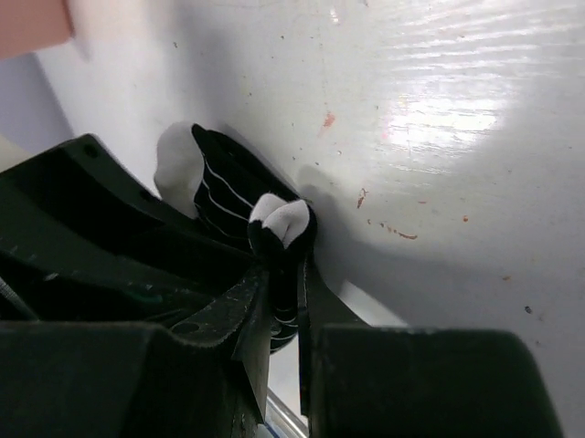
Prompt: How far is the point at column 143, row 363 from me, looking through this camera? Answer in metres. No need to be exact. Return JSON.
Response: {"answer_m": 0.03}

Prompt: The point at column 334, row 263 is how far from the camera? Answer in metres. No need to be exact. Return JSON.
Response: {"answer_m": 0.15}

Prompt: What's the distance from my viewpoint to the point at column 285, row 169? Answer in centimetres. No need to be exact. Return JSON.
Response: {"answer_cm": 14}

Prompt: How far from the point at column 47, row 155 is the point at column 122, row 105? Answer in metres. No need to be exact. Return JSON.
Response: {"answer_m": 0.15}

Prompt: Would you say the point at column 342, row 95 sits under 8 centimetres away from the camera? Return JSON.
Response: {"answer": false}

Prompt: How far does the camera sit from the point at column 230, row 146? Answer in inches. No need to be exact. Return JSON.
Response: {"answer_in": 6}

